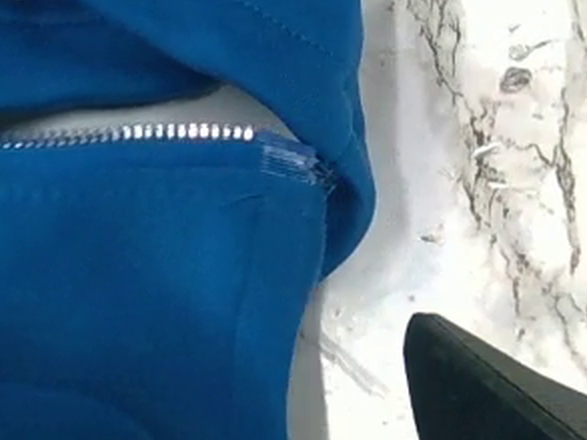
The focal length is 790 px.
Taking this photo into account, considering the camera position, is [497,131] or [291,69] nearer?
[291,69]

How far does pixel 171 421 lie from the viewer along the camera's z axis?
18.3 cm

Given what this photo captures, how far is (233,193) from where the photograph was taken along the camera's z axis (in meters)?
0.181

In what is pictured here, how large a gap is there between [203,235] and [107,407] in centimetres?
4.5

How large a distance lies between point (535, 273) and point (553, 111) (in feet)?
0.141

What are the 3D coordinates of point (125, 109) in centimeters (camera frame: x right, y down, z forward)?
(-4.5, -3.0, 20.8)

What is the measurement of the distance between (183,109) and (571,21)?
0.332 ft

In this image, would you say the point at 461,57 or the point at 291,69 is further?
the point at 461,57

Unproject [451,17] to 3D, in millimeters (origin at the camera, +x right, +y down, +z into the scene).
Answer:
(40, -53, 210)

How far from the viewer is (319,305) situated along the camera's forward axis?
23.0cm

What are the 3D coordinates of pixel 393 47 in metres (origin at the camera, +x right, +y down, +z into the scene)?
(0.026, -0.046, 0.214)

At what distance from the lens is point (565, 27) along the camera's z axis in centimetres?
20.6

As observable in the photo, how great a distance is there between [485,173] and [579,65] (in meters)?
0.035

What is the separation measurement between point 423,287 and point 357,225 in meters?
0.030

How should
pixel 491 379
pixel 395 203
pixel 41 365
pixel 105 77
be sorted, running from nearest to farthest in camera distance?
pixel 491 379 → pixel 41 365 → pixel 105 77 → pixel 395 203

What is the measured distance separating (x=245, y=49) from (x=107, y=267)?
0.196ft

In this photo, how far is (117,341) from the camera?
6.98 inches

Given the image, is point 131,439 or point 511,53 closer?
point 131,439

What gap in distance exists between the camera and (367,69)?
0.708 feet

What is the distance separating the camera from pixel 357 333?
230 mm

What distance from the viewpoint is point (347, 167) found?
0.646 feet

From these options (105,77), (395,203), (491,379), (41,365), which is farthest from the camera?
(395,203)

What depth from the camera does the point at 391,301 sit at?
0.742 feet
